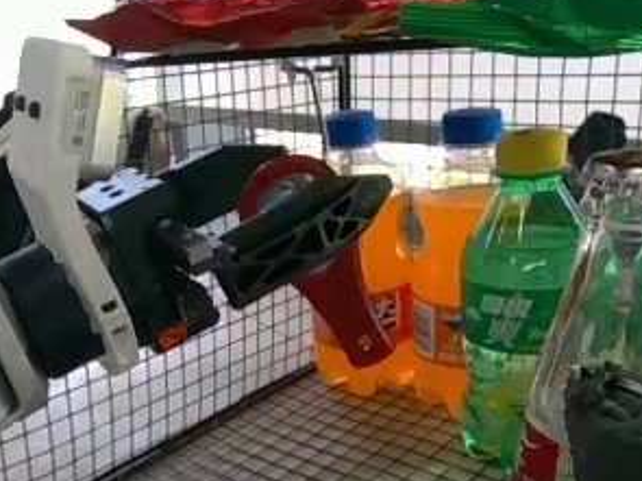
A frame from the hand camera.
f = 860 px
Estimate, in the real 3D scene, the distance from the spot at 386,166 to the spot at 25,140. Use mm. Roughly is fine. Number only.
256

Guess how far the spot at 590,257 is from the lens. Use mm. Roughly is fine. Number only.
241

Camera-to-spot at 368,423 range? Use mm. Roughly is fine. Number only.
464

depth from camera for the spot at 414,231
Use mm. Roughly is fine. Number only.
446

Estimate the real-world distance between the spot at 414,231 and the spot at 40,368. Use mm. Roughly is fine. Number only.
226

Identify whichever of the spot at 94,118 and the spot at 386,166 lies farther from the camera.
spot at 386,166

Give me the range from the camera to the spot at 40,368. Use mm. Roughly is fine. Number only.
274

